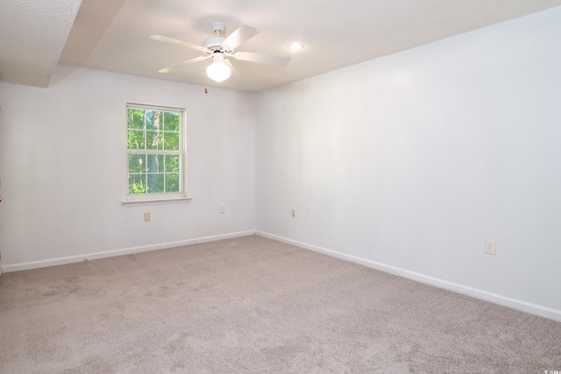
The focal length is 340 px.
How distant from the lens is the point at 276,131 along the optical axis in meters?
5.12

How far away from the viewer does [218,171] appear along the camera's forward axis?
17.0 feet

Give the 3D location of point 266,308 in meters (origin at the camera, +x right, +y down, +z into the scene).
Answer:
(-0.12, 0.97, 2.73)

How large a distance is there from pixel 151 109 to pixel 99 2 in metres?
2.33

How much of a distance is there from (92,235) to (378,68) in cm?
383

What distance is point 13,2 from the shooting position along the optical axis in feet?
6.00

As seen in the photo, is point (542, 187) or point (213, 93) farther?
point (213, 93)

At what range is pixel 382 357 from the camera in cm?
203

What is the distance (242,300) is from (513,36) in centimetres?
305

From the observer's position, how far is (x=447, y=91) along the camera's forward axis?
3.12 meters

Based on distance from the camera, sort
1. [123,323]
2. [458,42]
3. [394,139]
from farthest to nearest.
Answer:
1. [394,139]
2. [458,42]
3. [123,323]

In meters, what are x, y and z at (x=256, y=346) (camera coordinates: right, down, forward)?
(-0.15, 1.01, 2.16)

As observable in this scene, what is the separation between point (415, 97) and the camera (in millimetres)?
3367

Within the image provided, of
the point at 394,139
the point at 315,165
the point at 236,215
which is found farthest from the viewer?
the point at 236,215

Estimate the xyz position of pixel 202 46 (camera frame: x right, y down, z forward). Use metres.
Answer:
(-0.61, -1.09, 2.67)

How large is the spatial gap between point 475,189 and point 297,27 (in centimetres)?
204

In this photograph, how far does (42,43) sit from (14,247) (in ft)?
7.91

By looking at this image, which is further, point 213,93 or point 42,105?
point 213,93

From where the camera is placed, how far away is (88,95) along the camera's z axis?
159 inches

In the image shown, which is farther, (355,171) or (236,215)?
(236,215)

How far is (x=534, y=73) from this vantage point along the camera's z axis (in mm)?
2611

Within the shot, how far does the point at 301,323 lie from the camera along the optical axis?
97.3 inches

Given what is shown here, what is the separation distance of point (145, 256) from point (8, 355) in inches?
88.3
